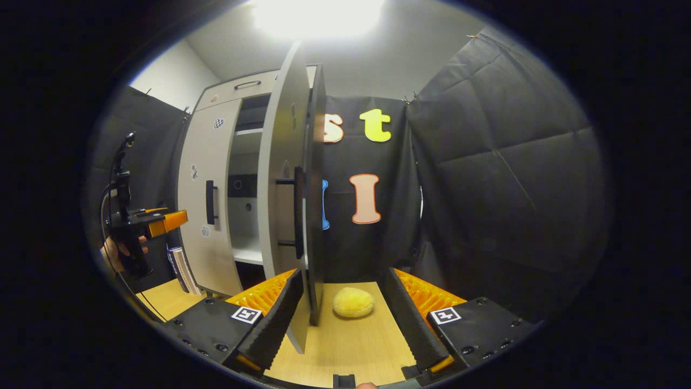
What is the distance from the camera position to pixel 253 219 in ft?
0.628

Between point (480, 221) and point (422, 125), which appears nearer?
point (480, 221)

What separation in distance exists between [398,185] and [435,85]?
215 mm

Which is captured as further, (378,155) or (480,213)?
(378,155)

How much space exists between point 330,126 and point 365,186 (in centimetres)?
14.3

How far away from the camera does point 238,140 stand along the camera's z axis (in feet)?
0.434

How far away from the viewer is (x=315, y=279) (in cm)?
14.3

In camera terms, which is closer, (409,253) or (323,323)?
(323,323)

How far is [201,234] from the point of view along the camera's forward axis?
12.1 cm

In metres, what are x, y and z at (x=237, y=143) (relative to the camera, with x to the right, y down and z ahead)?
(-0.110, -0.063, 0.141)

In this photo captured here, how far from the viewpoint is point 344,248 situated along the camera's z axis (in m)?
0.290

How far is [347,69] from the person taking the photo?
297 mm

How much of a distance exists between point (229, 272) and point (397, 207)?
273mm

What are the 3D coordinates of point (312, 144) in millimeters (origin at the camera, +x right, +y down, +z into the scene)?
(-27, -49, 131)

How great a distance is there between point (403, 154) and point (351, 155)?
9.7cm

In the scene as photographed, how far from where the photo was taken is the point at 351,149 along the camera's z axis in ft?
0.971

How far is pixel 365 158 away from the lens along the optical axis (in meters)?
0.296
